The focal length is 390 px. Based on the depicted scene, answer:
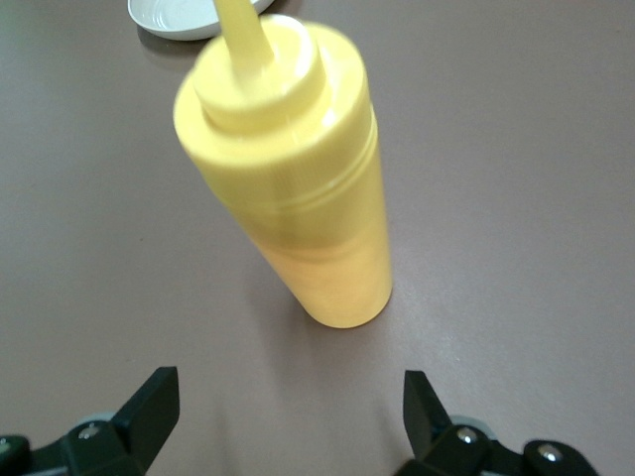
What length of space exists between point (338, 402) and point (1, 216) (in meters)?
0.357

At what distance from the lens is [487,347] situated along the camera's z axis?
21.9cm

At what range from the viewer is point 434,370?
22.0cm

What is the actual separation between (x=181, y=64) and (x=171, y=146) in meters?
0.112

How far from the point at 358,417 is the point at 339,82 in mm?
183

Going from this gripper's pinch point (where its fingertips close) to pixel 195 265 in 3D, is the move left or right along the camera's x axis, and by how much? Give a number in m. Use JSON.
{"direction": "left", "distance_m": 0.082}

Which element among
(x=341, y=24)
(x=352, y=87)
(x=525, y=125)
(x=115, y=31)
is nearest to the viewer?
(x=352, y=87)

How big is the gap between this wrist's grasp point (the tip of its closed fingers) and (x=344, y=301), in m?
0.049

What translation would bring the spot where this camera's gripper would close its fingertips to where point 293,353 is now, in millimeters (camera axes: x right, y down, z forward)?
(-6, 12, 78)

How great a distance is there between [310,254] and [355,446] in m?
0.130

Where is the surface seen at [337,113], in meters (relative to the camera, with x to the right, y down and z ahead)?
(0.005, -0.034, 0.103)

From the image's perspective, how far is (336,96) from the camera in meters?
0.105

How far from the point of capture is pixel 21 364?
280 mm

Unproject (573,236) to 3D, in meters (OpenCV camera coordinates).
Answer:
(0.158, -0.002, 0.236)

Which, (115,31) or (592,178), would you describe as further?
(115,31)

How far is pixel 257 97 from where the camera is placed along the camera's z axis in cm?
9.9

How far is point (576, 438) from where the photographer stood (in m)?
0.191

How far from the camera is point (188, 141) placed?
108 millimetres

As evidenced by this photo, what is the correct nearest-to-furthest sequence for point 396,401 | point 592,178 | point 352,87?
point 352,87 < point 396,401 < point 592,178

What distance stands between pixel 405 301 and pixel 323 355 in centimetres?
6.1

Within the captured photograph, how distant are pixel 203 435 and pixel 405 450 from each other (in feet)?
0.391

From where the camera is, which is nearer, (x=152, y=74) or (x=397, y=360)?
(x=397, y=360)

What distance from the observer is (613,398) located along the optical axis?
0.641 ft

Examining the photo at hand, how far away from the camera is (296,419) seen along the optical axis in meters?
0.224

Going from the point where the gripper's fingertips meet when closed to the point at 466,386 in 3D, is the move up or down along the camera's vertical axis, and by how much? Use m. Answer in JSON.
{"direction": "down", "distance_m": 0.022}

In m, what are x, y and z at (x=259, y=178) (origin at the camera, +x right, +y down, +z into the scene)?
(-0.017, -0.017, 0.105)

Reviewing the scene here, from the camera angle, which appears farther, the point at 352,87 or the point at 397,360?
the point at 397,360
